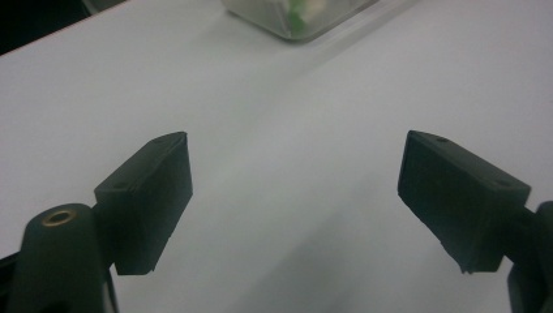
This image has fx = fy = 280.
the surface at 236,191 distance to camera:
16 cm.
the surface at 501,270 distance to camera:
11 cm.
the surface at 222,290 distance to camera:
13 cm.
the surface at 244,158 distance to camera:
17 cm.
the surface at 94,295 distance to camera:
5 cm.
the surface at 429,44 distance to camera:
22 cm.
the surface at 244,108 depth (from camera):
20 cm.
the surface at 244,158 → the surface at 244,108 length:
5 cm.
